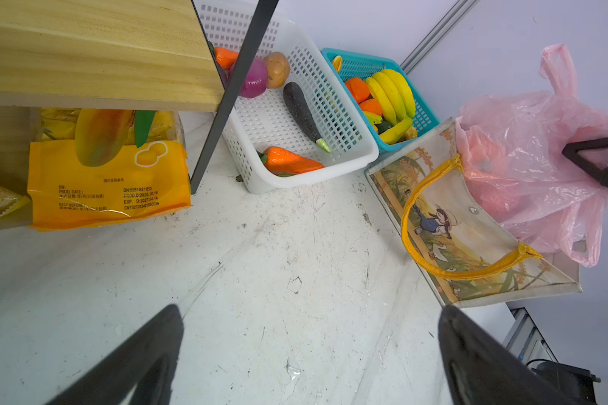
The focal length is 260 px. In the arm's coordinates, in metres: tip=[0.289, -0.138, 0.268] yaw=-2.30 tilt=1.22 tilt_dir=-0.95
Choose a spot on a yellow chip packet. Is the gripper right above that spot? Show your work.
Yellow chip packet: pixel (137, 188)
Where the gripper would land: (185, 374)
Error right in the image ≈ -0.099 m
Error up in the image ≈ 0.139 m
Image right, in the arm's axes = (cos(yaw), sin(yaw)) = (cos(-2.30), sin(-2.30)) = (-0.666, -0.746)
Image up, in the arm's axes = (-sin(yaw), cos(yaw)) = (0.746, -0.666)
Move = error right · image right + error up · image up = -0.099 · (-0.666, -0.746) + 0.139 · (0.746, -0.666) = (0.170, -0.019) m
Goal = tip + move = (0.289, -0.138) + (0.170, -0.019) = (0.459, -0.157) m
Length of the move = √(0.170² + (-0.019)²) = 0.171 m
Lined up (within 0.02 m)? 0.171 ≥ 0.02, so no
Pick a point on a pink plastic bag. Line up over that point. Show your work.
Pink plastic bag: pixel (528, 185)
Where the gripper would land: (185, 374)
Error right in the image ≈ 0.368 m
Error up in the image ≈ 0.200 m
Image right, in the arm's axes = (cos(yaw), sin(yaw)) = (cos(-2.30), sin(-2.30)) = (-0.666, -0.746)
Image up, in the arm's axes = (-sin(yaw), cos(yaw)) = (0.746, -0.666)
Move = error right · image right + error up · image up = 0.368 · (-0.666, -0.746) + 0.200 · (0.746, -0.666) = (-0.096, -0.408) m
Goal = tip + move = (0.289, -0.138) + (-0.096, -0.408) = (0.193, -0.546) m
Length of the move = √((-0.096)² + (-0.408)²) = 0.419 m
Lined up to begin with (within 0.02 m)? 0.419 ≥ 0.02, so no
